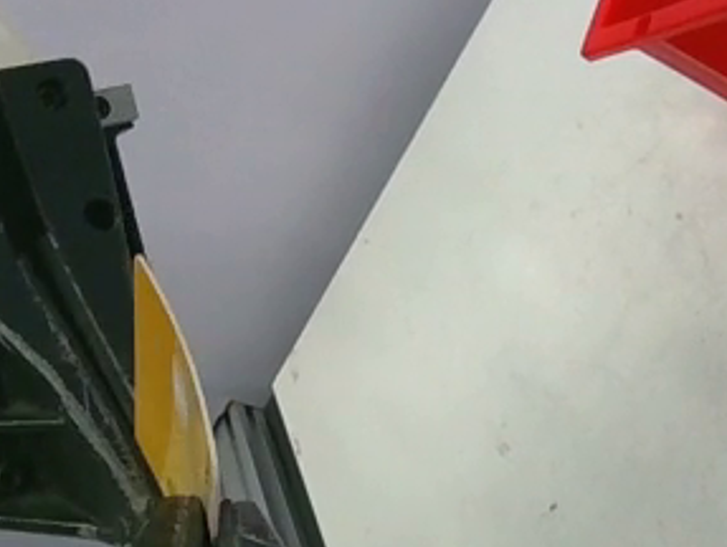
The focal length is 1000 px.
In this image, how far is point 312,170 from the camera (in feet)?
2.52

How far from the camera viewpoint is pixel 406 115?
2.518 ft

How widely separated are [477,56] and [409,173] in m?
0.09

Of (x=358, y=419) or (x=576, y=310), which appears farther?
(x=358, y=419)

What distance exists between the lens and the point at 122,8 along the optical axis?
2.258ft

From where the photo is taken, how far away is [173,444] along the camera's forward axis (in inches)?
6.13

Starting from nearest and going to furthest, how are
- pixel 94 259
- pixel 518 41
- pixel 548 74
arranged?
pixel 94 259 → pixel 548 74 → pixel 518 41

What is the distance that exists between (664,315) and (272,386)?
0.40 metres

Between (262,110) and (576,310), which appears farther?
(262,110)

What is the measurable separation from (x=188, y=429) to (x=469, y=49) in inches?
22.71

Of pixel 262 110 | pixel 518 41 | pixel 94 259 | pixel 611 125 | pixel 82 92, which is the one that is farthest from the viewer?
pixel 262 110

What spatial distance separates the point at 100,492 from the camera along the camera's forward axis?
19.6 centimetres

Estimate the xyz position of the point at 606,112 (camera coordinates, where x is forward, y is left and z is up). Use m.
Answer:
(0.526, -0.118, 0.078)

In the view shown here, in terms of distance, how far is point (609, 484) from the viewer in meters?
0.41

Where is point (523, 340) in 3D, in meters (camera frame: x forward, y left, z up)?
(0.506, -0.077, -0.034)

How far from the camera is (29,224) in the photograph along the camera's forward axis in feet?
0.70

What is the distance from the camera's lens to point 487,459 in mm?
489

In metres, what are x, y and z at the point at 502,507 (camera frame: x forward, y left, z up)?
(0.464, -0.064, -0.109)

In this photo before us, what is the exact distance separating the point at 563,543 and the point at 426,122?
0.36m

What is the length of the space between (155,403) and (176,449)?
0.01m

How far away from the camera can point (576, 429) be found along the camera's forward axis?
17.50 inches

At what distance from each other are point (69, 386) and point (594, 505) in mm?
284

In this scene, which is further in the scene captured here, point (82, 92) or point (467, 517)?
point (467, 517)
